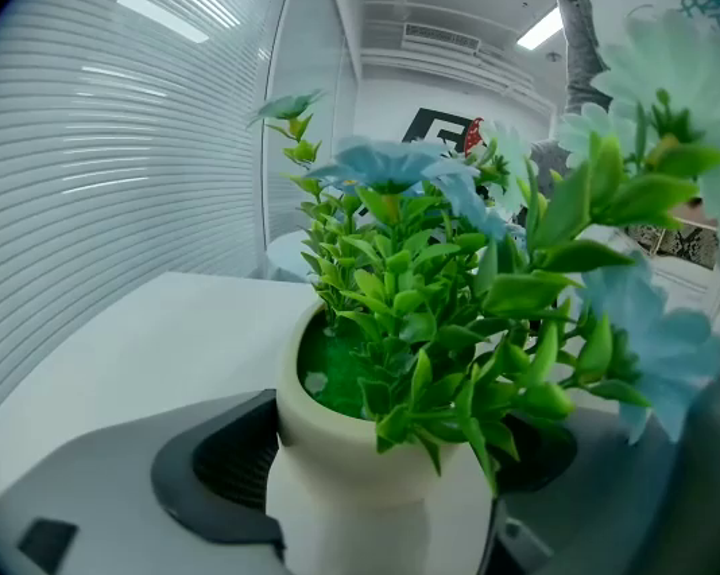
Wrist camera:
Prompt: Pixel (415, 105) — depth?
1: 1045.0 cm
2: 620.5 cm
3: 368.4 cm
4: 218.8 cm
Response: 4: 218.8 cm

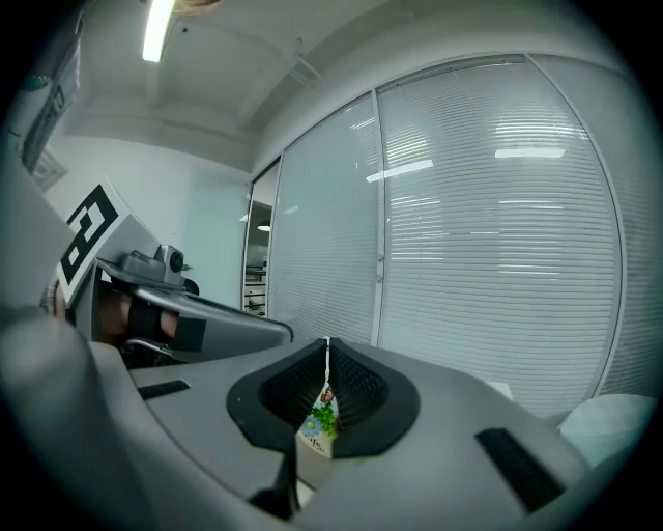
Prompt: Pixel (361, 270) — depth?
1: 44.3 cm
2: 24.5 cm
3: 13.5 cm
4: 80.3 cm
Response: 4: 80.3 cm

